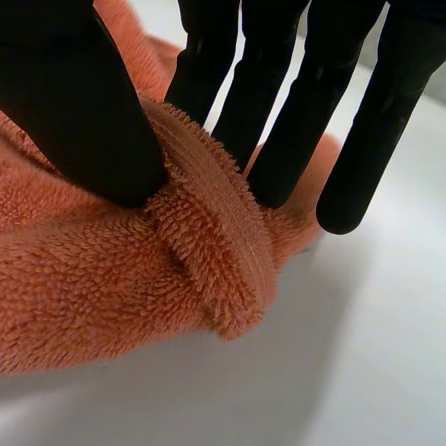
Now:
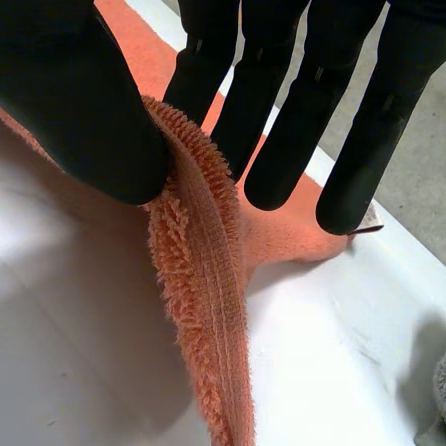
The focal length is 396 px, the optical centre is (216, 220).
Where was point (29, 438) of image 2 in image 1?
[252, 359]
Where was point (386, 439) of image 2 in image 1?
out of view
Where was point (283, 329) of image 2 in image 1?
[432, 257]
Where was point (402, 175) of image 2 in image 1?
out of view
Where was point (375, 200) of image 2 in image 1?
out of view
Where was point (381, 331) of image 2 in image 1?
out of view
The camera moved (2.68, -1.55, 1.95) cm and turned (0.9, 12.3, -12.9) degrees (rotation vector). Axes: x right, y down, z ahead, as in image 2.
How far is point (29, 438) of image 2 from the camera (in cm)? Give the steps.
In image 1: (252, 359)
Lens distortion: small
Without the rotation = (252, 359) rotated by (-0.9, -12.3, 12.9) degrees = (134, 363)
Disparity in x = 134 - 29 = 105 px
Pixels from centre = 134 - 216 = -82 px
Depth = (focal length * move right - pixels from centre * move ahead) / disparity = (396 * 2.68 - (-82) * 1.95) / 105 = (1061.28 - (-159.9)) / 105 = 1221.18 / 105 = 11.6 cm
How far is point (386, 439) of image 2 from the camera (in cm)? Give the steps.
In image 1: out of view, so can't triangulate
Estimated depth ≈ 20.8 cm
